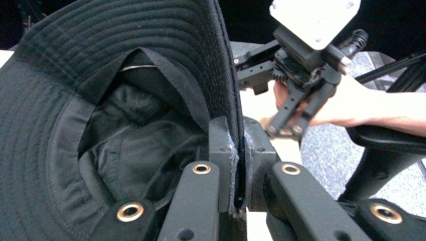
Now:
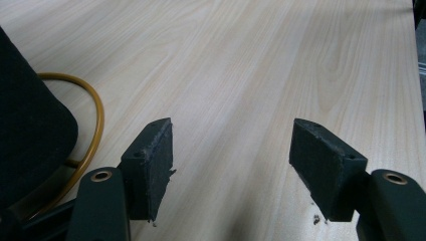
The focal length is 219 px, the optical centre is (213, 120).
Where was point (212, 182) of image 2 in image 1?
out of view
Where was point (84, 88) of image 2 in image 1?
out of view
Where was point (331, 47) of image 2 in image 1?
out of view
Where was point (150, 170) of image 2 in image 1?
on the gripper
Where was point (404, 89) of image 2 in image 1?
out of view
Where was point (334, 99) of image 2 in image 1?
out of view
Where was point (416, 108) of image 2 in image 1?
out of view
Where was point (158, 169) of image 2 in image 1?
on the gripper
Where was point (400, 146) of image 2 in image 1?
out of view
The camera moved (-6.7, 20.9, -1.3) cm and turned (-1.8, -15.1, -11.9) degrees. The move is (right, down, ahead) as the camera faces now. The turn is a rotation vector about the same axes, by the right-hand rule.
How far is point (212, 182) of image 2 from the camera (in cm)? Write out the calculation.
Same point in image 1: out of view, so can't triangulate
Estimated depth: about 14.7 cm
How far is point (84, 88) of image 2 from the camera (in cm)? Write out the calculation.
Same point in image 1: out of view, so can't triangulate
Estimated depth: about 20.5 cm
